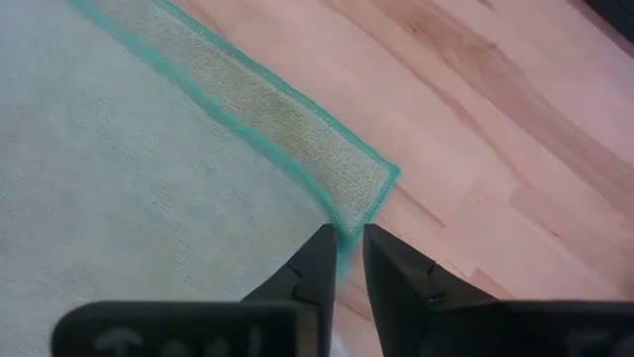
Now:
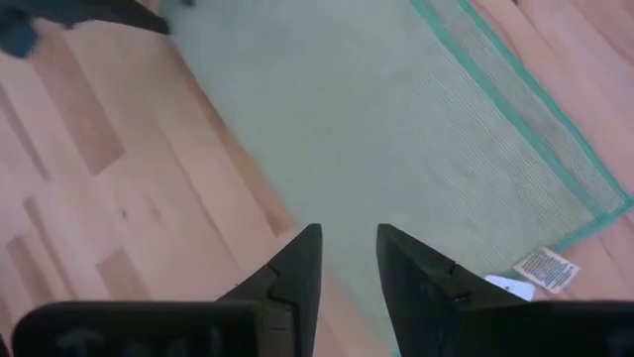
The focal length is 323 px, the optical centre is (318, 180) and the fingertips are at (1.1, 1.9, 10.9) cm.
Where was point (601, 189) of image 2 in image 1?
[361, 166]
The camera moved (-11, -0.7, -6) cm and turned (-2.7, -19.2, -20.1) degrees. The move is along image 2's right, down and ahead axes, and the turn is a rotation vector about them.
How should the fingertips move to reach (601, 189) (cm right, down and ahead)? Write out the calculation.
Same point in image 1: (361, 166)
Lens distortion: small
Corrected for the turn = (361, 166) rotated by (2.7, 19.2, 20.1) degrees = (484, 186)
Parallax in x = 484 - 601 = -117 px
Pixels from centre = 484 - 318 = 166 px
Depth = (focal length * move right - pixels from centre * move ahead) / parallax = (323 * (-11) - 166 * (-6)) / (-117) = (-3553 - (-996)) / (-117) = -2557 / (-117) = 21.9 cm
Right of the camera ≈ 19.5 cm
Down from the camera ≈ 0.6 cm
From the fingertips = (right, down, depth) - fingertips = (19.5, 0.6, 21.9) - (1.1, 1.9, 10.9) = (18.4, -1.3, 11.0) cm
If I closed now, would that point be between the fingertips? no
